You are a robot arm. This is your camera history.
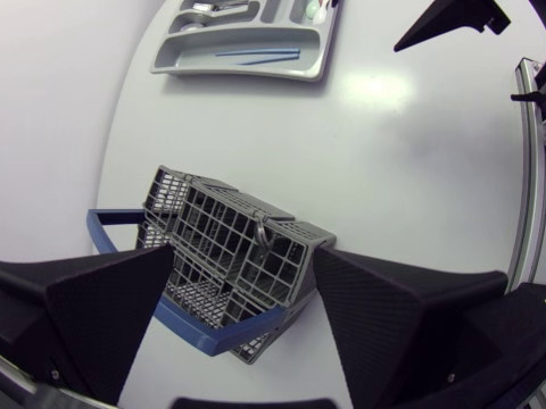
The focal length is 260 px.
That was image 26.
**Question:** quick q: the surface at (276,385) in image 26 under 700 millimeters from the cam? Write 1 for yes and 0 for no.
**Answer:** 1

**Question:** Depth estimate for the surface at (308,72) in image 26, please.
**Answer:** 309 millimeters.

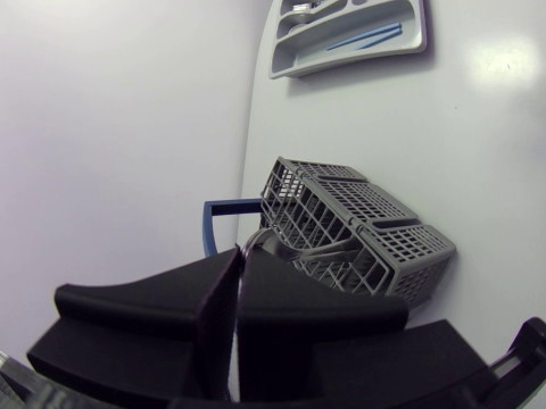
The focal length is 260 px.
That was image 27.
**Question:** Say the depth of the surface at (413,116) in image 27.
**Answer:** 277 millimeters.

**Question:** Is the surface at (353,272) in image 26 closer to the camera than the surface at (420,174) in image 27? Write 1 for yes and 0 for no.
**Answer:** 1

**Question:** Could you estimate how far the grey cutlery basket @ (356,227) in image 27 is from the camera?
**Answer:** 211 millimeters.

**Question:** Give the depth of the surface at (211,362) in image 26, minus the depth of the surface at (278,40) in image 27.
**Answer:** -76 millimeters.

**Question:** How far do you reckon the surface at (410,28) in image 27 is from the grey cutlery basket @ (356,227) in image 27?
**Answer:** 287 millimeters.

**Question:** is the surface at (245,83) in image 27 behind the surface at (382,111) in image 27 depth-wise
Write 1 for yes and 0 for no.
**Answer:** 1

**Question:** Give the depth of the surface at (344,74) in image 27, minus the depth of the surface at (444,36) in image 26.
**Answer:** 138 millimeters.

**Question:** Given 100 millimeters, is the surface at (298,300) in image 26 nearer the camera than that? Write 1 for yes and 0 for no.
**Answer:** 0

